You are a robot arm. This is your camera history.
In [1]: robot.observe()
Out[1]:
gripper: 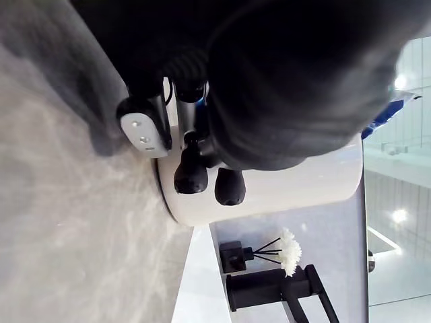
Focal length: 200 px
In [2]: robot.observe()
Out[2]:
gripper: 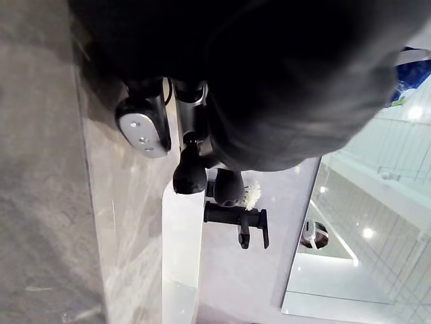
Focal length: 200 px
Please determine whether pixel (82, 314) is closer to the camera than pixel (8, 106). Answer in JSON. {"answer": false}
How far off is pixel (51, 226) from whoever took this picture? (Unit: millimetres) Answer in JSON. {"answer_mm": 77}
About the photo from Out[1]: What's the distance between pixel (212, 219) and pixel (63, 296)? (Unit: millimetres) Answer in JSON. {"answer_mm": 116}
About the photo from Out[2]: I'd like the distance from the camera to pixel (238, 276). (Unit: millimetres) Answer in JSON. {"answer_mm": 713}
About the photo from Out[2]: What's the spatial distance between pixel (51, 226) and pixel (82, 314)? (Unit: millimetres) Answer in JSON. {"answer_mm": 45}
